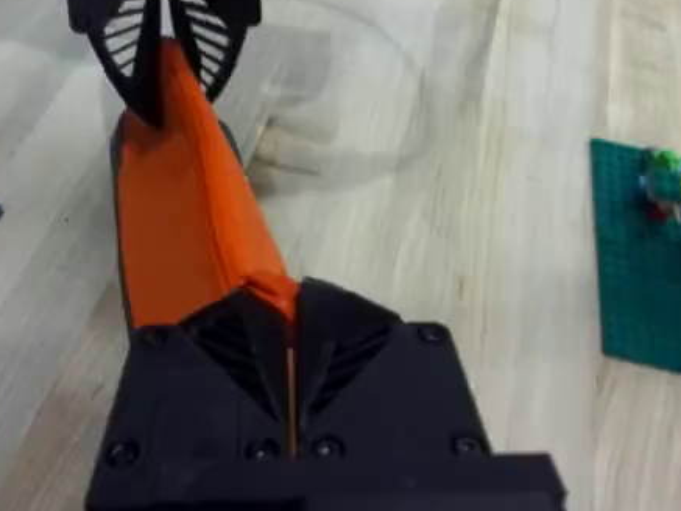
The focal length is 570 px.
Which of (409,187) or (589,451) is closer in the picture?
(589,451)

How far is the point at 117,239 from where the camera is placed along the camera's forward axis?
1.040 ft

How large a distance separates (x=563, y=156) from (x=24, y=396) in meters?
0.366

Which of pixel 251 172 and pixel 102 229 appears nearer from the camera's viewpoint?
pixel 102 229

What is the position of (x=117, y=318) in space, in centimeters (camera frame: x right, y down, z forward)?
(-12.0, 3.4, 29.8)

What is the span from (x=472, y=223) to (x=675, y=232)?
131mm

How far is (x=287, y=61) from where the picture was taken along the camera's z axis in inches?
16.15

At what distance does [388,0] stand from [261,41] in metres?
0.117

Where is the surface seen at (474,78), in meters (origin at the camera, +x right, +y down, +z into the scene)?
(0.098, -0.132, 0.433)

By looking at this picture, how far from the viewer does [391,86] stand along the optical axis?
0.415m

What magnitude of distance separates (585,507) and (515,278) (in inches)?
4.97

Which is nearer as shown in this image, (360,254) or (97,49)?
(97,49)

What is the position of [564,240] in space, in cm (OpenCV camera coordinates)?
(14.0, -0.9, 37.3)

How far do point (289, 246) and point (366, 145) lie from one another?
9.7 centimetres

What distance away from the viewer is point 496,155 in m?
0.399

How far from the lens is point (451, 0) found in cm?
47.3

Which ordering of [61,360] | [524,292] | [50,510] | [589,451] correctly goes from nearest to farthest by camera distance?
[50,510] < [61,360] < [589,451] < [524,292]

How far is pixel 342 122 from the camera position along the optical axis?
0.391 m

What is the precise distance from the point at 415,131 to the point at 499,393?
182mm

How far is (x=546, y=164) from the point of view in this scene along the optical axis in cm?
40.2

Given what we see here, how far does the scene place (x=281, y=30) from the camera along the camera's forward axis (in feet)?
1.395

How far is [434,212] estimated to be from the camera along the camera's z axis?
0.367 meters

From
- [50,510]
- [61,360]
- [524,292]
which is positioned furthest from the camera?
[524,292]
